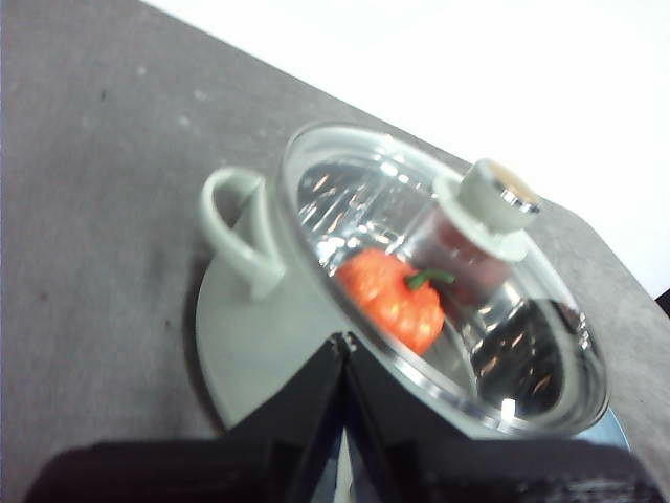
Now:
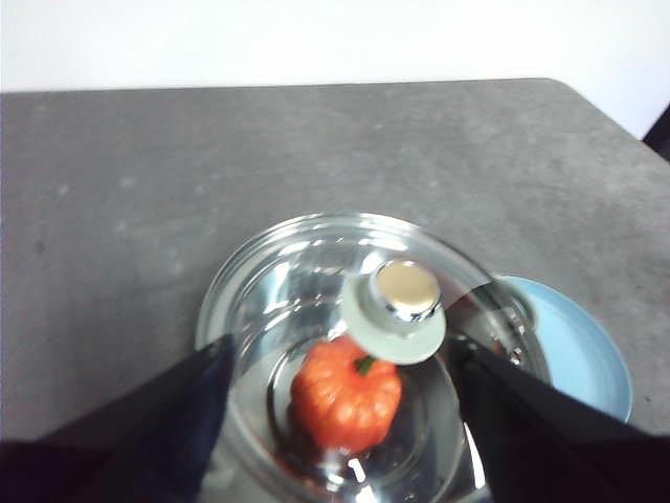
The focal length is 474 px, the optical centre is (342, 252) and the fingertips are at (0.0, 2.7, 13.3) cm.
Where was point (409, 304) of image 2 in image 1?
[514, 192]
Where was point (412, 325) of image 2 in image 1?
[509, 214]
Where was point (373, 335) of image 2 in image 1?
[465, 219]
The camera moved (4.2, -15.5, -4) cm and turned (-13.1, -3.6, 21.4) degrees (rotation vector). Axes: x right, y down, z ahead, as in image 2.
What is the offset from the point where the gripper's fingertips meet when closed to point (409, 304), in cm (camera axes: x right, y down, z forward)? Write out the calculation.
Match in image 1: (514, 192)
Lens distortion: small
With the camera's turn undone = (514, 192) rotated by (13.1, 3.6, -21.4) degrees = (503, 4)
Shift in y = 4 - 304 = -300 px
Pixels from centre = 4 - 252 = -248 px
Depth = (focal length * move down - pixels from centre * move ahead) / shift = (474 * (-15.5) - (-248) * (-4)) / (-300) = (-7347 - 992) / (-300) = -8339 / (-300) = 27.8 cm
Right of the camera = (x - centre x) * depth / focal length = (409 - 342) * 27.8 / 474 = 3.9 cm
Down from the camera = (y - centre y) * depth / focal length = (304 - 252) * 27.8 / 474 = 3.0 cm
From the fingertips = (right, down, depth) - fingertips = (3.9, 3.0, 27.8) - (0.0, 2.7, 13.3) = (3.9, 0.3, 14.5) cm
Between the fingers? no
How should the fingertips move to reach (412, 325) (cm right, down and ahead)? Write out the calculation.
Match in image 1: (509, 214)
Lens distortion: small
With the camera's turn undone = (509, 214) rotated by (13.1, 3.6, -21.4) degrees = (505, 30)
Shift in y = 30 - 325 = -295 px
Pixels from centre = 30 - 252 = -222 px
Depth = (focal length * move down - pixels from centre * move ahead) / shift = (474 * (-15.5) - (-222) * (-4)) / (-295) = (-7347 - 888) / (-295) = -8235 / (-295) = 27.9 cm
Right of the camera = (x - centre x) * depth / focal length = (412 - 342) * 27.9 / 474 = 4.1 cm
Down from the camera = (y - centre y) * depth / focal length = (325 - 252) * 27.9 / 474 = 4.3 cm
From the fingertips = (right, down, depth) - fingertips = (4.1, 4.3, 27.9) - (0.0, 2.7, 13.3) = (4.1, 1.6, 14.6) cm
Between the fingers? no
